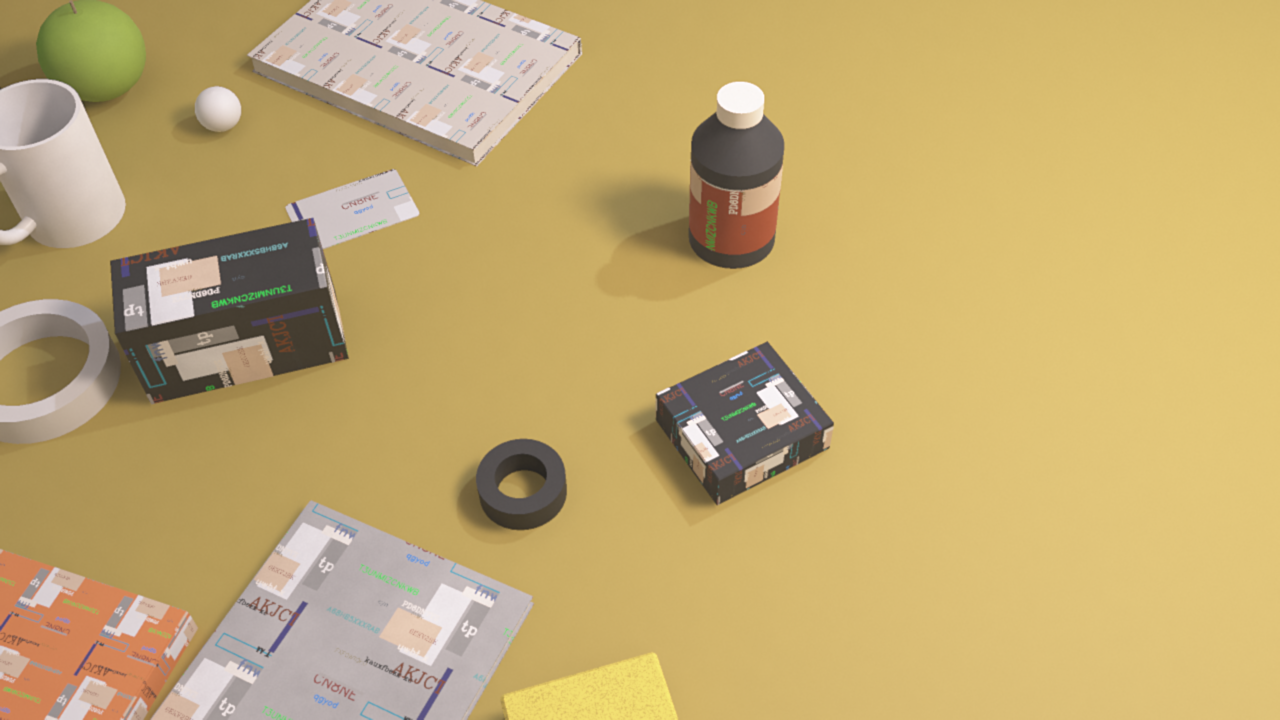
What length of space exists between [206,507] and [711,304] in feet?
1.163

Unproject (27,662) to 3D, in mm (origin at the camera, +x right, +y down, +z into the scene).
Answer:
(-338, 167, 728)

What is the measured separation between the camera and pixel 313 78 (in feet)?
3.381

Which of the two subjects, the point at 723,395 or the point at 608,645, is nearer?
the point at 608,645

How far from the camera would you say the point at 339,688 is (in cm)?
72.8

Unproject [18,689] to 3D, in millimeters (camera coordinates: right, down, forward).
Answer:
(-338, 179, 718)

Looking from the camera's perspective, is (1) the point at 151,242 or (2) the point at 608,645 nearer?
(2) the point at 608,645

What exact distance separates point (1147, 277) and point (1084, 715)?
337mm

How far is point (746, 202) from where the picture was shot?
2.873 feet

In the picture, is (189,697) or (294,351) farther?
(294,351)

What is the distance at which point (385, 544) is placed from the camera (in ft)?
2.572

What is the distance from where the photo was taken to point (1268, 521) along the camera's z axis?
798 millimetres

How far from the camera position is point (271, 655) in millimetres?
741

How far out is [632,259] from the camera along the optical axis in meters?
0.934

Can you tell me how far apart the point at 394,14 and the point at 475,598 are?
537 millimetres

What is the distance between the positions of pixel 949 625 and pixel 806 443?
13.7cm

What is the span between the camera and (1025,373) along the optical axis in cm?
86.8
